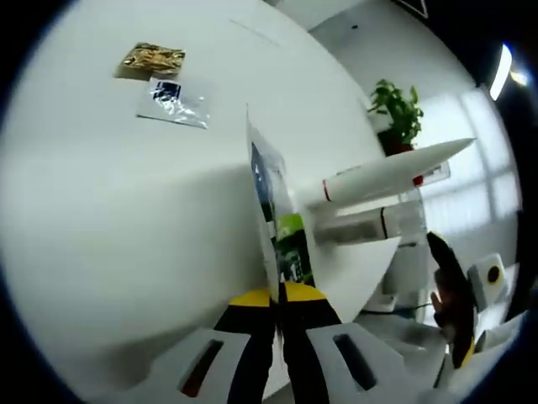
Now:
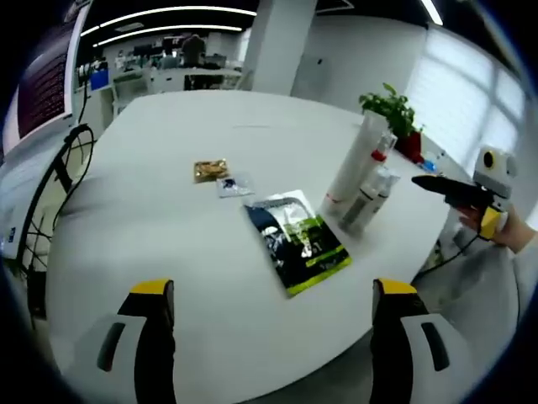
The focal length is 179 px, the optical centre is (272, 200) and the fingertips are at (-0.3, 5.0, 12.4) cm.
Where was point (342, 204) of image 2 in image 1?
[333, 205]
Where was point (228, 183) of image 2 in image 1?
[166, 90]
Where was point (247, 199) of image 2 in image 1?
[186, 133]
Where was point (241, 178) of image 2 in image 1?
[194, 89]
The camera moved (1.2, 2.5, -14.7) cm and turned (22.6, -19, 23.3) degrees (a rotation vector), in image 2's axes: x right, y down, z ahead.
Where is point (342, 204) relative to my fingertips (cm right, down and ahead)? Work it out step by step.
Match in image 1: (333, 205)
Lens distortion: small
With the camera's turn undone = (333, 205) rotated by (-22.6, 19, -23.3) degrees = (430, 240)
Parallax in x = 430 - 342 = 88 px
Pixels from centre = 430 - 272 = 158 px
Depth = (focal length * move right - pixels from centre * move ahead) / parallax = (179 * 1.2 - 158 * (-14.7)) / 88 = (214.8 - (-2322.6)) / 88 = 2537.4 / 88 = 28.8 cm
Right of the camera ≈ 12.0 cm
Down from the camera ≈ 0.6 cm
Offset = (right, down, depth) - fingertips = (12.0, 0.6, 28.8) - (-0.3, 5.0, 12.4) = (12.3, -4.4, 16.4) cm
Between the fingers? no
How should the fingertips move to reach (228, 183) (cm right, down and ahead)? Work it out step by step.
Match in image 1: (166, 90)
Lens distortion: too large to triangulate
Depth ≈ 31.2 cm
Right of the camera ≈ -8.0 cm
Down from the camera ≈ -3.2 cm
Offset = (right, down, depth) - fingertips = (-8.0, -3.2, 31.2) - (-0.3, 5.0, 12.4) = (-7.7, -8.2, 18.8) cm
Between the fingers? no
